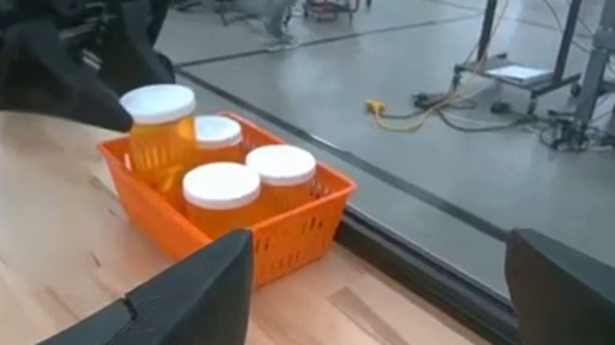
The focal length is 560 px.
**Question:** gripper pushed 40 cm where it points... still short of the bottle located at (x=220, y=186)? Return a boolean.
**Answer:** False

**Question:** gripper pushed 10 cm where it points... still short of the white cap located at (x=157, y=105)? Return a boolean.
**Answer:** True

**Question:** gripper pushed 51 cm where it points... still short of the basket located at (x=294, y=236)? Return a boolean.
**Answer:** False

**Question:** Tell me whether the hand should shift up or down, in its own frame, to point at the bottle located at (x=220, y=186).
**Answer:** Down

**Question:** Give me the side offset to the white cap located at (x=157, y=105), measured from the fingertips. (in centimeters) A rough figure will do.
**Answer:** 12 cm left

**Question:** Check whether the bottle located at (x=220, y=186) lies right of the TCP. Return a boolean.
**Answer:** False

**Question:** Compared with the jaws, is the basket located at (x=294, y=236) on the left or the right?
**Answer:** Left

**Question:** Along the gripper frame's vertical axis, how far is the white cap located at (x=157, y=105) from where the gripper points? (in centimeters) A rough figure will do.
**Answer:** 4 cm down

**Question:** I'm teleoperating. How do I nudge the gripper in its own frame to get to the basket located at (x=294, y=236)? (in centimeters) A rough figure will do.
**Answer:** 3 cm left, 11 cm down and 21 cm forward

